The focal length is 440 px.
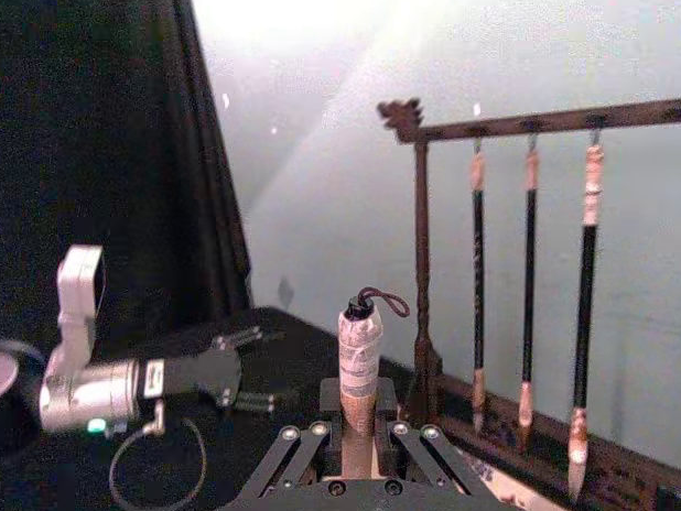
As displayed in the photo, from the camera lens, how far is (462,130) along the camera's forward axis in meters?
0.341

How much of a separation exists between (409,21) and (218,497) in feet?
1.874

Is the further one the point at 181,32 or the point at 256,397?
the point at 181,32

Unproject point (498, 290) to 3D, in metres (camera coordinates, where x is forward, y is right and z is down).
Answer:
(0.505, 0.184, 0.040)

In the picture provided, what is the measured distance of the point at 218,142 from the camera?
96.7 centimetres

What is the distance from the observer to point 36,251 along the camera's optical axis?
82.0 centimetres

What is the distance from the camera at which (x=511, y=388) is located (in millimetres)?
523

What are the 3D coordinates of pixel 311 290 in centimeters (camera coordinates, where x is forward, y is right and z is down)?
(83.7, -5.6, 6.7)

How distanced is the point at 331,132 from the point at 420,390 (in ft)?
1.359

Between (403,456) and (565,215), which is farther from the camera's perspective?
(565,215)

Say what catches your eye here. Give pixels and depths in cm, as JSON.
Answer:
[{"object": "brush", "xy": [359, 344], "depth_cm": 12.8}]

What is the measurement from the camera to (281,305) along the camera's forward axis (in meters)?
0.953

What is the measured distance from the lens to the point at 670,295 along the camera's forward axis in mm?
368

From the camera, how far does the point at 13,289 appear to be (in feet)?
2.636

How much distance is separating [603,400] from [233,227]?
789 mm

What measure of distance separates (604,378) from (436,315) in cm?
21.1

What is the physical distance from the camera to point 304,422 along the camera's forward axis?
55.5 centimetres

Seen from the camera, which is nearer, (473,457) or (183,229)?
(473,457)
